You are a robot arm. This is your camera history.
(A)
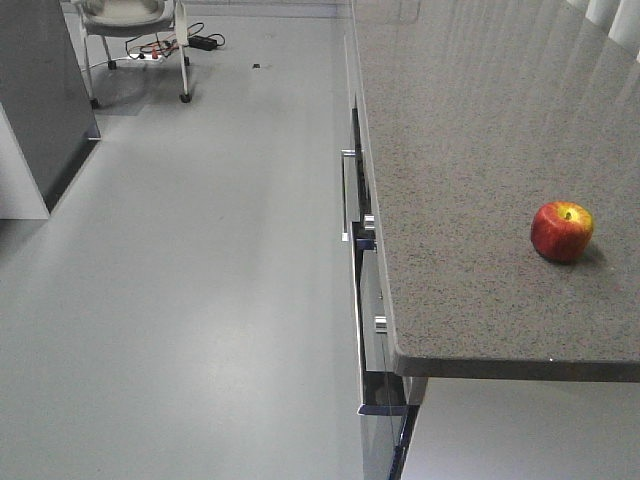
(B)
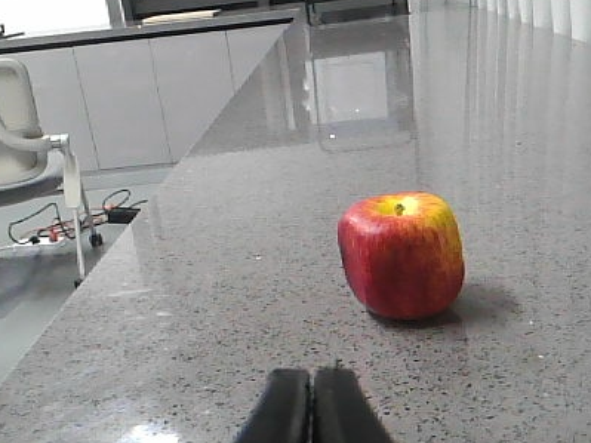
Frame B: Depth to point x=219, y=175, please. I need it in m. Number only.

0.795

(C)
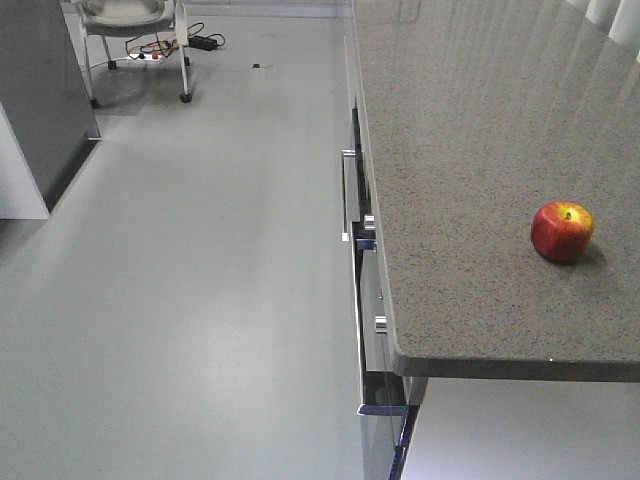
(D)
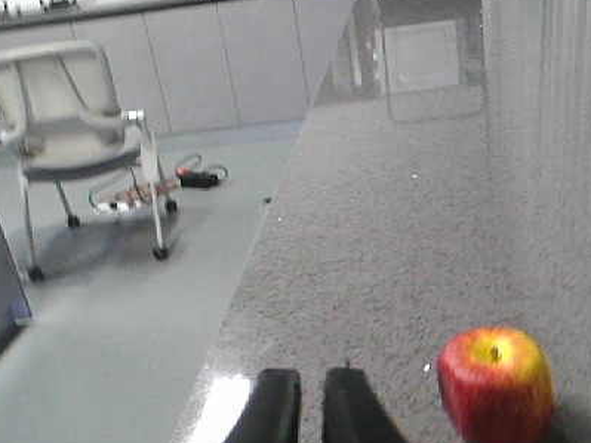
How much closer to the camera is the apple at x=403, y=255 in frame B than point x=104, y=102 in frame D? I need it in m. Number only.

2.255

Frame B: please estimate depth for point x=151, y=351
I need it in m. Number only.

0.418

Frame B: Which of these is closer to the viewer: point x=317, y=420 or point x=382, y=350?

point x=317, y=420

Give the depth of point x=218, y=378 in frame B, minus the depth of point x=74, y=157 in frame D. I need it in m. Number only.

-2.359

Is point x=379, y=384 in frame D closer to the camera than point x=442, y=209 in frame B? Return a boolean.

false

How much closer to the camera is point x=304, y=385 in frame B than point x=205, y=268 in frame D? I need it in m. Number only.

2.635

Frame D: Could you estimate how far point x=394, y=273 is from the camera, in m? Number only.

0.700

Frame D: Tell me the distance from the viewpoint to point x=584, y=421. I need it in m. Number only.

0.468

